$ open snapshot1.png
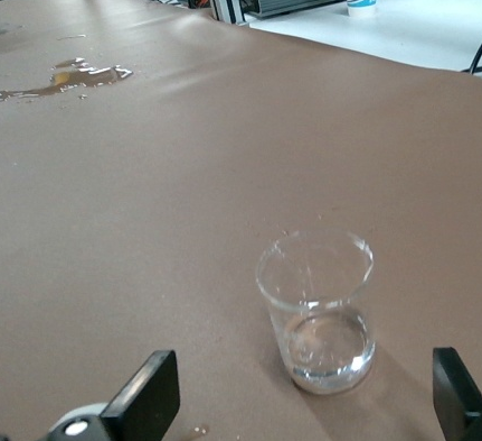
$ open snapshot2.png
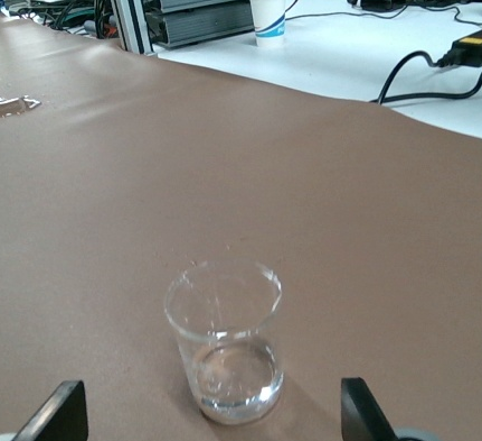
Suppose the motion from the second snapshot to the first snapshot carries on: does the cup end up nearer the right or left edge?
Right.
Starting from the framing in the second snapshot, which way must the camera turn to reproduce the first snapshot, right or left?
Left.
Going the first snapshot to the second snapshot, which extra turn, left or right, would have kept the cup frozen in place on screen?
Left.
